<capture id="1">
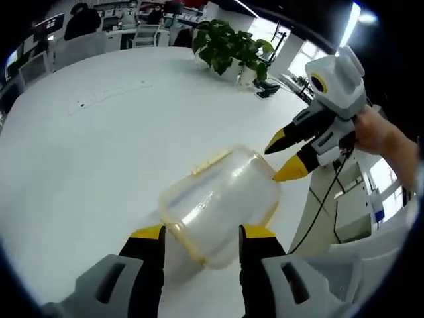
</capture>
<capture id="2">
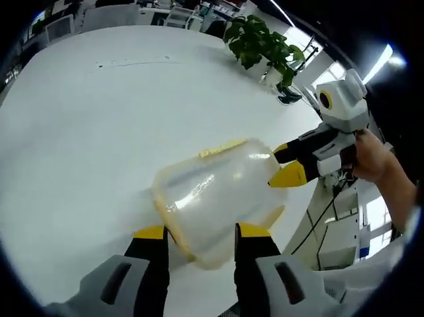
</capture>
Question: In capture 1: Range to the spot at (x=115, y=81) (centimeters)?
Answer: Somewhere near 33.4 centimeters.

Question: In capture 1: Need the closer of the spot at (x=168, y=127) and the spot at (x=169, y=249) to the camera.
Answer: The spot at (x=169, y=249), I think.

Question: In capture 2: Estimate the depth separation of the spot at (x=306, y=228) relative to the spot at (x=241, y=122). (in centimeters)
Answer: Close to 108.0 centimeters.

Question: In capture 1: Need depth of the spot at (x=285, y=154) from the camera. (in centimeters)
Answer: Its depth is about 38.6 centimeters.

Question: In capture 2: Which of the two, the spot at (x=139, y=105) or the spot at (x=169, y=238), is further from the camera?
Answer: The spot at (x=139, y=105) sits farther back.

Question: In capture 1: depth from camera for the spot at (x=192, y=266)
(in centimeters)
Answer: Roughly 15.8 centimeters.

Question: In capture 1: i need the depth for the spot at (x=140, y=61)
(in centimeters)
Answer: That's 46.8 centimeters.

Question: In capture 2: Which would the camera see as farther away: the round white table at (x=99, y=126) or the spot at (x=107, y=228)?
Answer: The round white table at (x=99, y=126), by depth.

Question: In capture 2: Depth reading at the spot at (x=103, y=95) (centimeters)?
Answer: The depth is 19.7 centimeters.

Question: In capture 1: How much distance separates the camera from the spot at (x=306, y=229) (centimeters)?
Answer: It's roughly 121.2 centimeters from the lens.

